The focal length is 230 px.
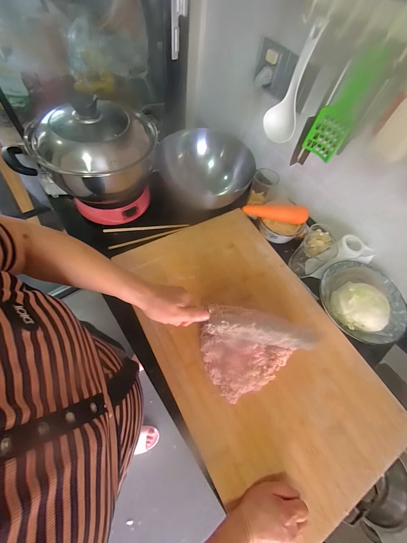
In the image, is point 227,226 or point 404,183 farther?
point 227,226

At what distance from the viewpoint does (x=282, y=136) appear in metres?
0.492

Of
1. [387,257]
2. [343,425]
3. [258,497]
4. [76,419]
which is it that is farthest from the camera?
[387,257]

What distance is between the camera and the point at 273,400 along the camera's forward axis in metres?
0.446

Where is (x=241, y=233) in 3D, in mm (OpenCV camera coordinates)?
(106, -105, 632)

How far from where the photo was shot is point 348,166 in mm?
506

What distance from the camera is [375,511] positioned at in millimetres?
511

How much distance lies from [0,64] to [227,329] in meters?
1.158

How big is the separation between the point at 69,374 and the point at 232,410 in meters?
0.322

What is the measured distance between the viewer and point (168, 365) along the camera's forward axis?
47.0 cm

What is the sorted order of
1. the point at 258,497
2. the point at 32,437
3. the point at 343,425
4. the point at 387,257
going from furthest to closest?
the point at 387,257, the point at 343,425, the point at 258,497, the point at 32,437

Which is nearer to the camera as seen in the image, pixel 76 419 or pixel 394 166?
pixel 76 419

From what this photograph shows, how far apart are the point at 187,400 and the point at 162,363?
0.086 metres

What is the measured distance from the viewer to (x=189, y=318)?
1.138ft

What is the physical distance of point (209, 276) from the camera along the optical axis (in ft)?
1.853

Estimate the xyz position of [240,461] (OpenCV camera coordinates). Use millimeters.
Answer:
(65, 336, 400)

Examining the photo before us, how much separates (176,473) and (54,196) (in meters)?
1.158

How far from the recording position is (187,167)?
68.0 cm

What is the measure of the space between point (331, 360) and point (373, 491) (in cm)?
22.5

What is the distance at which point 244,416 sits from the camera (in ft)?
1.421

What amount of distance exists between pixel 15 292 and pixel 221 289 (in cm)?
40.0

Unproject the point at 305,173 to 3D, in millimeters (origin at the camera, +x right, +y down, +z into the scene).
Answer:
(281, -268, 623)
